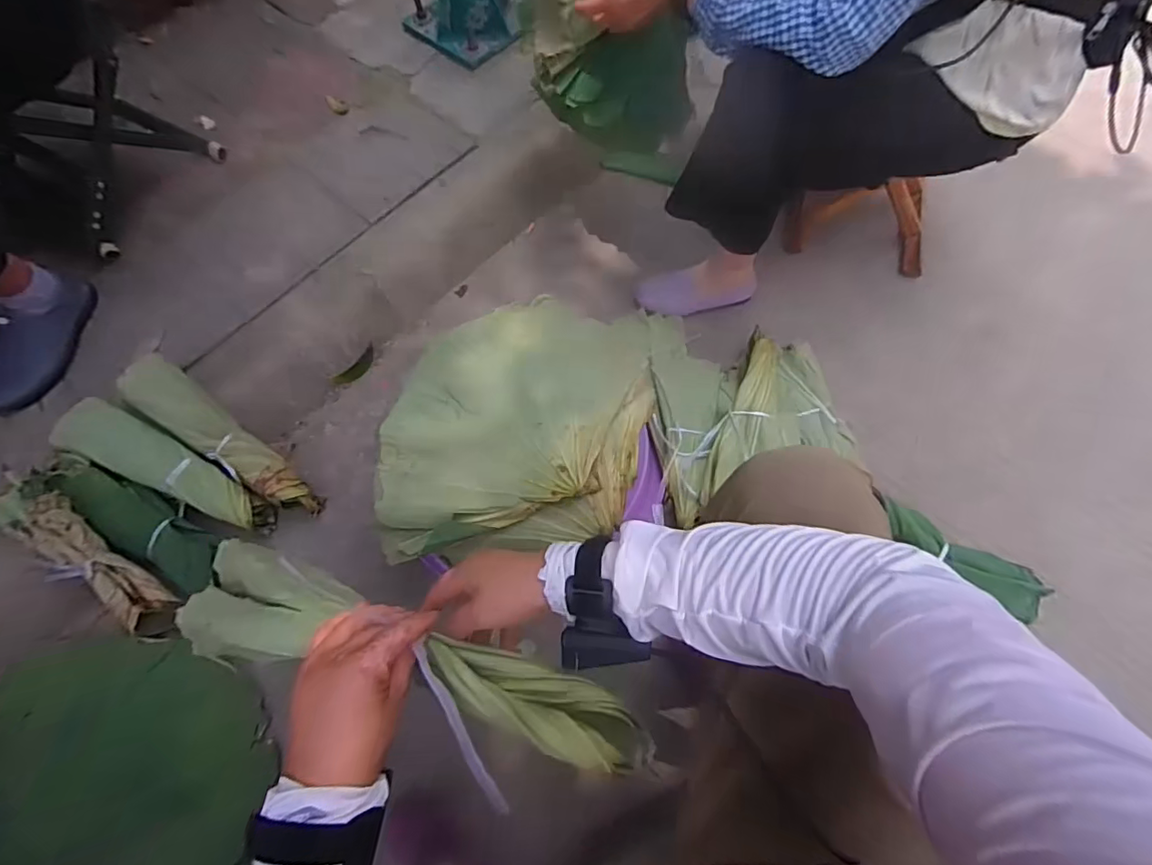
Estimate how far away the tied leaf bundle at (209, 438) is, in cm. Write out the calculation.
Edges: (126, 367), (322, 507)
Actual size ≈ 41.9 cm
Size in the image = √((322 - 126)² + (507 - 367)²) = 241 px
Focal length ≈ 540 px
Distance from the camera = focal length · actual size / size in the image = 540 · 41.9 / 241 = 93.9 cm
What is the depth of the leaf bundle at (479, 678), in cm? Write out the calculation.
Edges: (188, 598), (647, 739)
Actual size ≈ 39.5 cm
Size in the image = √((647 - 188)² + (739 - 598)²) = 480 px
Distance from the camera = focal length · actual size / size in the image = 540 · 39.5 / 480 = 44.4 cm
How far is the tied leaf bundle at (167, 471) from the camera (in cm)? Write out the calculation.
Edges: (54, 425), (260, 517)
Actual size ≈ 38.5 cm
Size in the image = √((260 - 54)² + (517 - 425)²) = 226 px
Distance from the camera = focal length · actual size / size in the image = 540 · 38.5 / 226 = 92.0 cm
